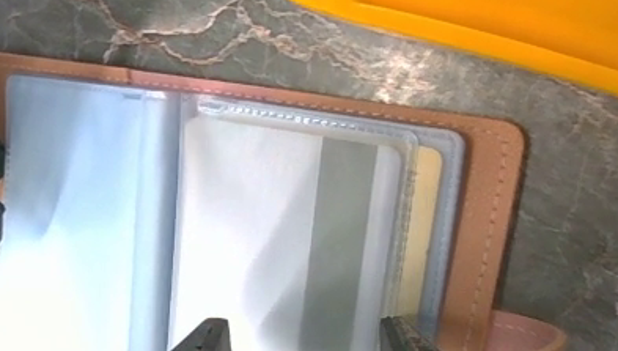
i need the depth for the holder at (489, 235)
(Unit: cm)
14.5 centimeters.
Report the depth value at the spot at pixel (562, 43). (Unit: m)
0.107 meters.
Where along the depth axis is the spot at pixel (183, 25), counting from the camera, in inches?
7.0 inches.
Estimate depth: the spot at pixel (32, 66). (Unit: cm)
19.9 centimeters.
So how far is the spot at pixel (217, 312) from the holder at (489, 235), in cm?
7.0 centimeters.
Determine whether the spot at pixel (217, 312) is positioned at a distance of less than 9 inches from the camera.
Yes.
